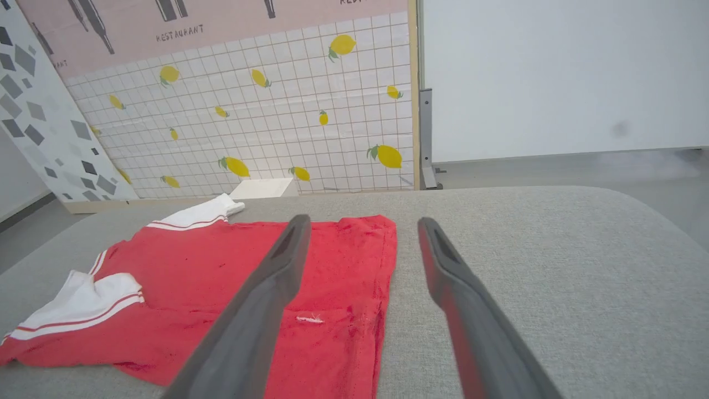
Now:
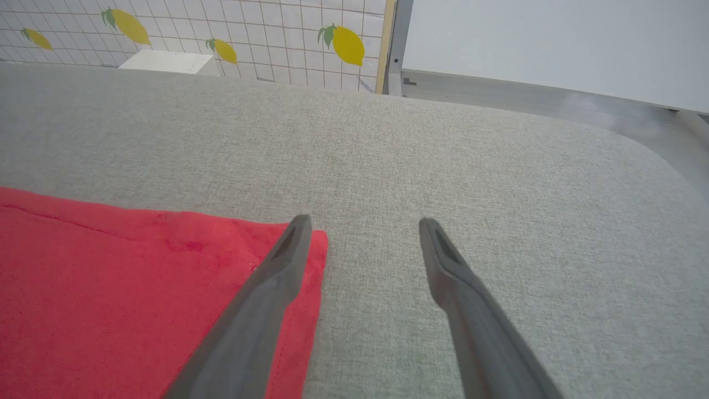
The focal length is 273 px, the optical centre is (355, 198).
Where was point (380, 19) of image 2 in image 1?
[410, 135]
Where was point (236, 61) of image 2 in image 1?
[309, 179]
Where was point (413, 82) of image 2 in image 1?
[443, 170]
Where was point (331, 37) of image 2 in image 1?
[376, 153]
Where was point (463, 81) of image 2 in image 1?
[487, 163]
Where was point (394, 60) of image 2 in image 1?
[425, 158]
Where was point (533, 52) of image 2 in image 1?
[541, 132]
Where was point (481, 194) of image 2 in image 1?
[491, 238]
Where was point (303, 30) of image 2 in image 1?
[356, 151]
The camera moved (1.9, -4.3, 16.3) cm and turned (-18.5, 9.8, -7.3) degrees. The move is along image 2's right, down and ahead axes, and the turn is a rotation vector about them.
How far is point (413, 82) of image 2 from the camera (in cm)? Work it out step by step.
Match in image 1: (443, 170)
Lens distortion: small
Corrected for the turn = (443, 170) rotated by (18.5, -9.8, 7.3) degrees = (407, 87)
Parallax in x = 407 - 413 = -6 px, too small to triangulate
Estimated depth: about 92.2 cm
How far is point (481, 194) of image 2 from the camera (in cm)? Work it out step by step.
Match in image 1: (491, 238)
Lens distortion: small
Corrected for the turn = (491, 238) rotated by (18.5, -9.8, 7.3) degrees = (436, 162)
Parallax in x = 436 - 481 = -45 px
Pixels from centre = 436 - 355 = 81 px
Depth = (focal length * move right - pixels from centre * move ahead) / parallax = (273 * 1.9 - 81 * 16.3) / (-45) = (518.7 - 1320.3) / (-45) = -801.6 / (-45) = 17.8 cm
